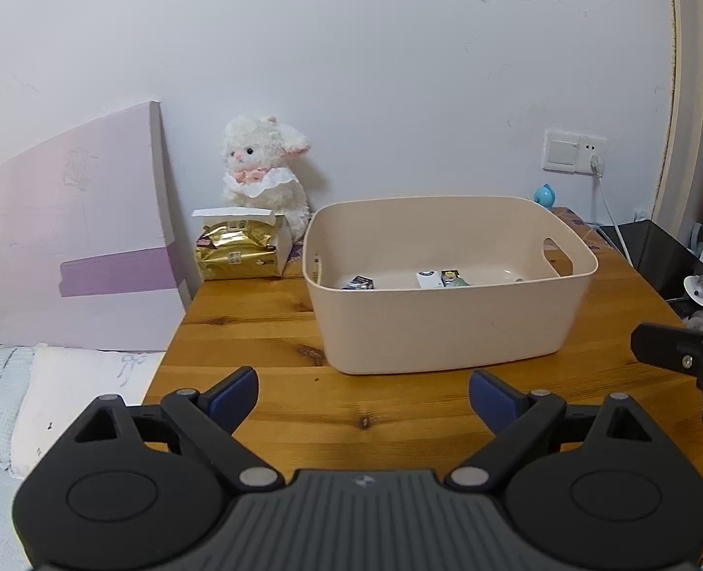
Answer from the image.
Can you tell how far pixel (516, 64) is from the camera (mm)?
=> ~549 millimeters.
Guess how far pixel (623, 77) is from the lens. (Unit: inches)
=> ~20.7 inches.
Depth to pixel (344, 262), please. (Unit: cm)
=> ~49.2 centimeters.
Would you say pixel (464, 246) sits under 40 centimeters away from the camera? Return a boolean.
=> False
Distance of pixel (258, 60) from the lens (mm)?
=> ~557 millimeters.
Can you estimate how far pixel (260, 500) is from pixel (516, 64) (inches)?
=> ~30.0 inches.
